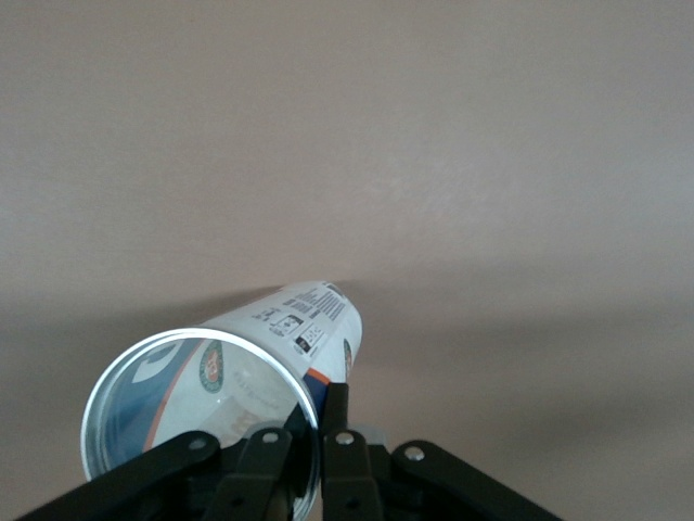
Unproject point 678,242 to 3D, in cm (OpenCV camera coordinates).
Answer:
(36.0, -2.5, 45.7)

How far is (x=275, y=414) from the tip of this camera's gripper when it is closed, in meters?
0.050

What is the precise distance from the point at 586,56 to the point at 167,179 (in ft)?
1.362

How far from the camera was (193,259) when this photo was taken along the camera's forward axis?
0.337 metres

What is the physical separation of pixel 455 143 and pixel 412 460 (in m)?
0.334

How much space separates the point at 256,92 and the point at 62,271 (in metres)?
0.205

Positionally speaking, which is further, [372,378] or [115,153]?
[372,378]

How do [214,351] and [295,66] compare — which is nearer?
[214,351]

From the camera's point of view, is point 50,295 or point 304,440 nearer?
point 304,440

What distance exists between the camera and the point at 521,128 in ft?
1.325

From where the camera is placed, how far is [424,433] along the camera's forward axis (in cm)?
39.5

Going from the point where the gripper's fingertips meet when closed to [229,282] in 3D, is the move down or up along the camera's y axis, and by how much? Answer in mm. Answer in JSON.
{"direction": "up", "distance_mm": 48}

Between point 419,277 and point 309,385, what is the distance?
10.07 inches

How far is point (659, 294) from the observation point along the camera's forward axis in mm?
455

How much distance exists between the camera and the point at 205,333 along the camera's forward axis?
14.0cm

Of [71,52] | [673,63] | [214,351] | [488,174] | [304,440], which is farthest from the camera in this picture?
[673,63]

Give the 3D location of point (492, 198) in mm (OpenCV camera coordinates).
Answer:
(136, -64, 400)

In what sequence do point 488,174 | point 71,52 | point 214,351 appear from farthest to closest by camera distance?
point 488,174 > point 71,52 > point 214,351

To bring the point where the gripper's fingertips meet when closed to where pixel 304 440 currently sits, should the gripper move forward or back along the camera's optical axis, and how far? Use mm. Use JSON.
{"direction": "back", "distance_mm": 37}

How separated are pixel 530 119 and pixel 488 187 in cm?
8.1

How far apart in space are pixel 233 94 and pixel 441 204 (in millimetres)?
203

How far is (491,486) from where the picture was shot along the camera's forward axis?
9.7 cm

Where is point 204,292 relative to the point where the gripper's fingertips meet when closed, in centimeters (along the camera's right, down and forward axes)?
(-10.8, -4.0, 17.6)

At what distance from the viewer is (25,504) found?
317mm

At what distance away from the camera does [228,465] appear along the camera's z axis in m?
0.110

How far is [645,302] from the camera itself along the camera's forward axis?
45.1 cm

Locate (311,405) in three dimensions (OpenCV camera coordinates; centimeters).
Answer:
(-1.2, 4.4, 13.3)
